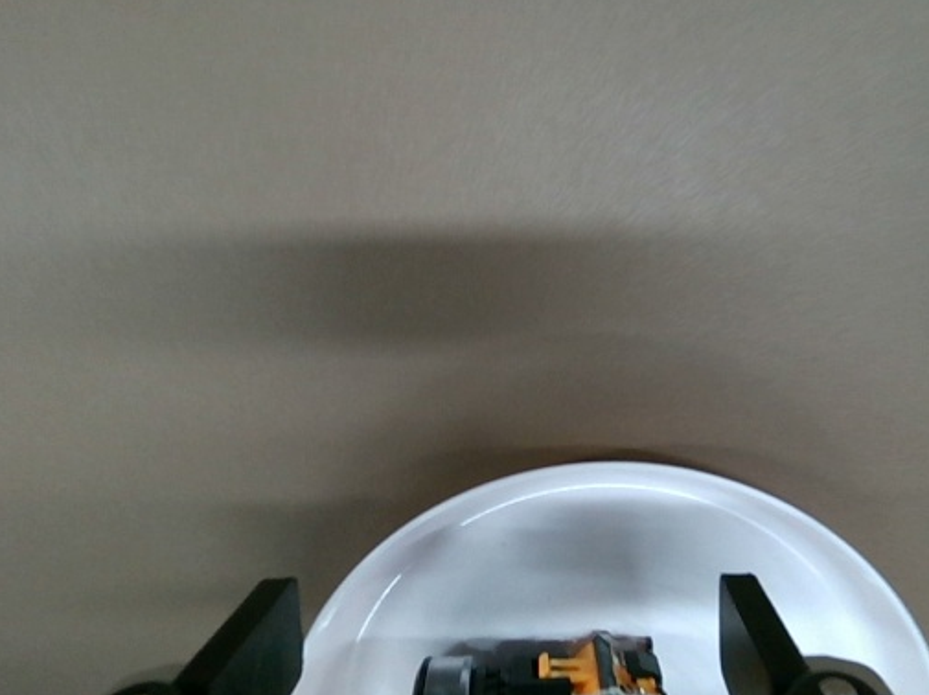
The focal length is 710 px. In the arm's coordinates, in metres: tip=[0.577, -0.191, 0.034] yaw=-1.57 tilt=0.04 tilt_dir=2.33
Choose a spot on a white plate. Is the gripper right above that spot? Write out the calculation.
White plate: pixel (565, 552)
Spot straight below the gripper: (519, 529)
Gap right in the image ≈ 0.013 m
Gap up in the image ≈ -0.007 m
Image right, in the arm's axes = (cos(yaw), sin(yaw)) = (cos(-1.57), sin(-1.57)) = (0.001, -1.000)
Image up, in the arm's axes = (-sin(yaw), cos(yaw)) = (1.000, 0.001)
Move = gap right × image right + gap up × image up = 0.013 × (0.001, -1.000) + (-0.007) × (1.000, 0.001) = (-0.007, -0.013) m
New position = tip + move = (0.577, -0.191) + (-0.007, -0.013) = (0.570, -0.204) m
Length of the move = √((-0.007)² + (-0.013)²) = 0.015 m
Lined up (within 0.02 m)? 0.015 < 0.02, so yes
